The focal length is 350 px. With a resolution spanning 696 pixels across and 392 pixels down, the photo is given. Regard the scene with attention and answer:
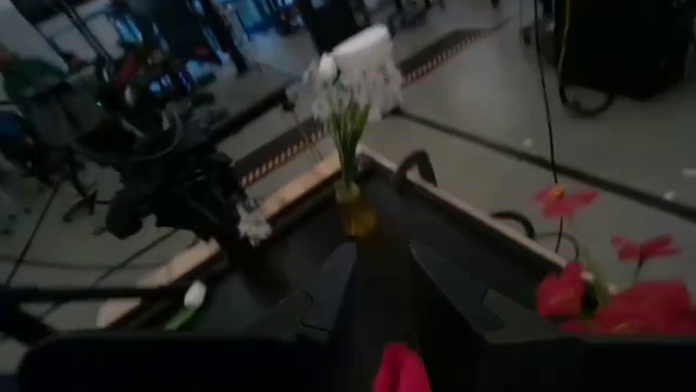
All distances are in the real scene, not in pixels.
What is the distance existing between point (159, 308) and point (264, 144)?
2775 mm

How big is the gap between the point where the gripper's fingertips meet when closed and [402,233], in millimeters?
572

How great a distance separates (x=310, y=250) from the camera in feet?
2.377

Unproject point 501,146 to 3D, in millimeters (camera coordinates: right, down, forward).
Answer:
(923, -316, 2143)

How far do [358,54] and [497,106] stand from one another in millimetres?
1086

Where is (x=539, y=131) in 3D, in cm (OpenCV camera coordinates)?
(114.9, -40.7, 212.8)

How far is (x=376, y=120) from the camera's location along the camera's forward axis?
301.7cm

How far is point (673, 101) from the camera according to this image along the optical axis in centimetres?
189.7

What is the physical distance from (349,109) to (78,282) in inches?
119.13

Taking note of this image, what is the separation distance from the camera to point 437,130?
255.4cm

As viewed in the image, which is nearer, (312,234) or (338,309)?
(338,309)

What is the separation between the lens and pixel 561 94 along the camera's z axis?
2.205m

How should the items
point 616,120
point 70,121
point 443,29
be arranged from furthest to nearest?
1. point 443,29
2. point 616,120
3. point 70,121

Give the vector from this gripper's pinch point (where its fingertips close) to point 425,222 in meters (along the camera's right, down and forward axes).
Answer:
(0.133, 0.027, 0.561)

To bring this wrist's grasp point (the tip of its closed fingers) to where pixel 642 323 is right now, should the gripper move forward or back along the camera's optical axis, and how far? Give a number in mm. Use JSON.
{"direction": "forward", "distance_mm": 301}

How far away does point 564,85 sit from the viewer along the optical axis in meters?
2.314

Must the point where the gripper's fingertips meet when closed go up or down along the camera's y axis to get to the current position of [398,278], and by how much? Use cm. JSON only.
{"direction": "down", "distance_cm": 11.6}

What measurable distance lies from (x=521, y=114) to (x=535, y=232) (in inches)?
41.45

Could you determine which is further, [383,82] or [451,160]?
[383,82]

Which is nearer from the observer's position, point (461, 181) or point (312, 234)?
point (312, 234)

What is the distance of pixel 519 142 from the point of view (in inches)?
83.25

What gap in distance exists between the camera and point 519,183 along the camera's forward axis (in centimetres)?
186.3

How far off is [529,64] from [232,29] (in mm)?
2355

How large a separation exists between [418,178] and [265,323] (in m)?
0.724

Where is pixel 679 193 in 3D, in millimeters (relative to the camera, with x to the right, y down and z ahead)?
(1397, -22, 1486)

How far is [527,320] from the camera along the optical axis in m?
0.061

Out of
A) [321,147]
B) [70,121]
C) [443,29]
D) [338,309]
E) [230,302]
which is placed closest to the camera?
[338,309]
